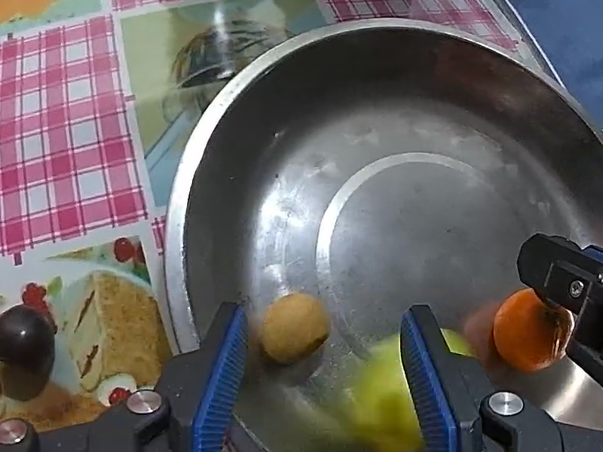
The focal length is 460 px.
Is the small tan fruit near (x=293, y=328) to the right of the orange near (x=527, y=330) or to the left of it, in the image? Left.
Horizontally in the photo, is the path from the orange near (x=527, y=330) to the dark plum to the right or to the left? Left.
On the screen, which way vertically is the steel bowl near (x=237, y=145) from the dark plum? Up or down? Up.
